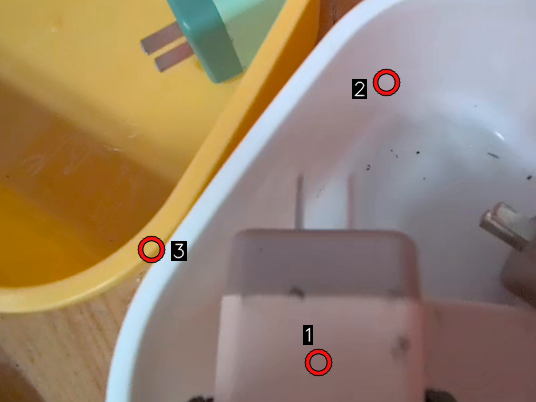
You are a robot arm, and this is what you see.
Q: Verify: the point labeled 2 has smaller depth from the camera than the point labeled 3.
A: No.
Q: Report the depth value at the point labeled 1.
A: 8.0 centimetres.
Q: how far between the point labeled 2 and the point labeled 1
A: 9.8 centimetres.
